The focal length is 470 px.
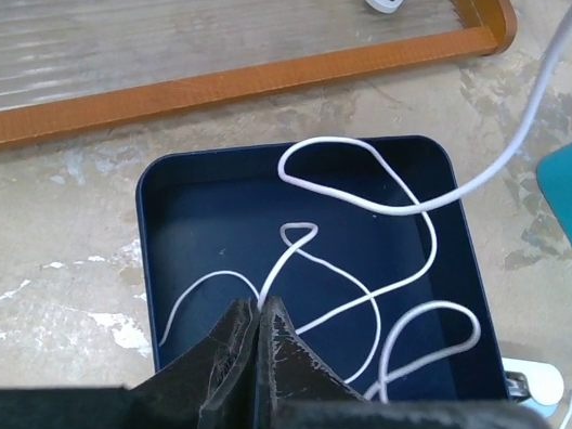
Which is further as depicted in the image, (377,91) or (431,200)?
(377,91)

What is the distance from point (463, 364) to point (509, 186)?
146mm

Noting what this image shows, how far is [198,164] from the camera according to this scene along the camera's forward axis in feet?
0.87

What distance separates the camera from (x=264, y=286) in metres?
0.29

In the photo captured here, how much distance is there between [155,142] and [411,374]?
22.4 centimetres

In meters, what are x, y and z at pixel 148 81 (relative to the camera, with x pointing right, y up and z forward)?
(-0.092, 0.089, 0.314)

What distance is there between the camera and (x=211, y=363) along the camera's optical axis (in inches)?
3.48

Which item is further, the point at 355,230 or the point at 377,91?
the point at 377,91

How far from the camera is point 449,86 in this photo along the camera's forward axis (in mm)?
370

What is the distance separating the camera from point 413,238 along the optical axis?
1.064 feet

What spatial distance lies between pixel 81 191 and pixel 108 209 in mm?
20

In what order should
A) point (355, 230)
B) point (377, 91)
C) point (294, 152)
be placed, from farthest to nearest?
point (377, 91), point (355, 230), point (294, 152)

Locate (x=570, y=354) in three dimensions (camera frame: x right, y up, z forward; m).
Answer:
(0.205, -0.101, 0.330)

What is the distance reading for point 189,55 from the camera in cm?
32.6

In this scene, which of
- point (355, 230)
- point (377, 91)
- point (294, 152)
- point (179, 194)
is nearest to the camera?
point (294, 152)

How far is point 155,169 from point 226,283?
8.5 cm

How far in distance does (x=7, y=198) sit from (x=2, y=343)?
3.33 inches

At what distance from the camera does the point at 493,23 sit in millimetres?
359

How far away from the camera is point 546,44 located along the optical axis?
0.41 metres

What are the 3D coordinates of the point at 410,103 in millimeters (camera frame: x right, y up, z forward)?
(94, 84, 358)

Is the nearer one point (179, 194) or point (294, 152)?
point (294, 152)

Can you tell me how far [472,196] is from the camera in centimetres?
34.7

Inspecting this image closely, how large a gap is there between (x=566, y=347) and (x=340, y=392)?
32.7 centimetres
